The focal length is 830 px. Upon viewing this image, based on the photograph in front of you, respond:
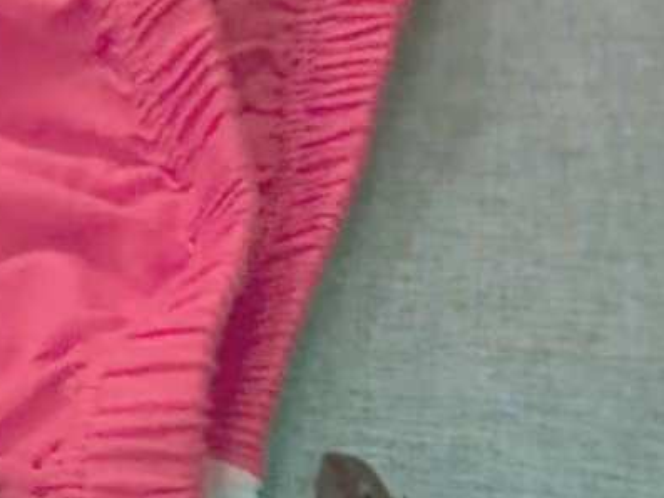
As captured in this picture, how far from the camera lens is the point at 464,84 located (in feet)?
0.522

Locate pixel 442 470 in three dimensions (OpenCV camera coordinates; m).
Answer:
(0.016, 0.032, 0.123)

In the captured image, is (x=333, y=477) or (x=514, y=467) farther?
(x=514, y=467)

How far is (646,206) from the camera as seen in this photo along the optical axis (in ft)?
0.476

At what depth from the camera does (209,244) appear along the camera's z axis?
0.397ft

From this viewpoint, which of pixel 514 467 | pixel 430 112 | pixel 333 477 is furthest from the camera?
pixel 430 112

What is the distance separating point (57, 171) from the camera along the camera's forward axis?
13.2 cm

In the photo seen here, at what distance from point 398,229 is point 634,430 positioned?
0.047 metres

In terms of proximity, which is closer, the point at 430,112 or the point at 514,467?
the point at 514,467

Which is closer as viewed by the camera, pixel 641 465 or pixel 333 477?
pixel 333 477

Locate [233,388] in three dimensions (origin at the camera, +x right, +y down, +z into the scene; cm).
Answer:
(-1.4, 2.0, 11.8)

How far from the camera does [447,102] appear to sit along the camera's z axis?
157 millimetres

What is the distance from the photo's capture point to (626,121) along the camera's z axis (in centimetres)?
15.4

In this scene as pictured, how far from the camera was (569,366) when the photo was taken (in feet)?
0.431

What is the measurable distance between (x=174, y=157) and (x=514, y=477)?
2.74 inches

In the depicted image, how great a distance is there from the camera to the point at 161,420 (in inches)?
3.81

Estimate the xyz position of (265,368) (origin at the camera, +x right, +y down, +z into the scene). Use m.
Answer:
(-0.009, 0.017, 0.121)

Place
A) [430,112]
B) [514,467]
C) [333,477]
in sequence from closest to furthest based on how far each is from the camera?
[333,477] → [514,467] → [430,112]

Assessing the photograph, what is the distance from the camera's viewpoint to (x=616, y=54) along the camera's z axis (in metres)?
0.161

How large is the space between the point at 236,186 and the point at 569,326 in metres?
0.054

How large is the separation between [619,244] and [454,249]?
0.079ft

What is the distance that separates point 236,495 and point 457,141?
74 millimetres
